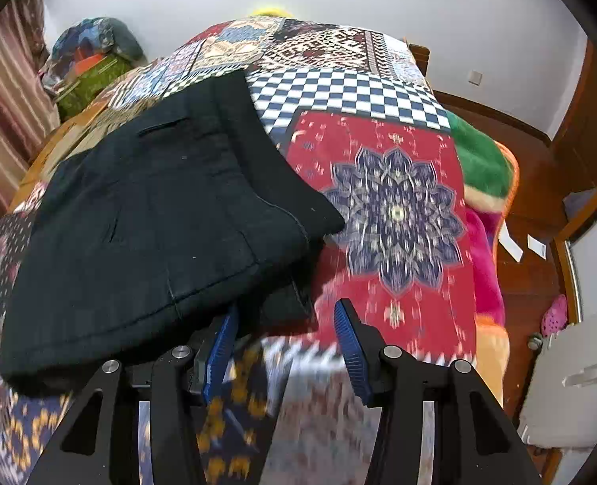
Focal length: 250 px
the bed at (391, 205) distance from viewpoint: 17.2 cm
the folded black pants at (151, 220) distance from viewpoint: 13.5 cm
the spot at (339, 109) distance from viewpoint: 21.6 cm
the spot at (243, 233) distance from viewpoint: 11.7 cm
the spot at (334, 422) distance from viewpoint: 10.4 cm
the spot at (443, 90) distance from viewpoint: 113.6 cm
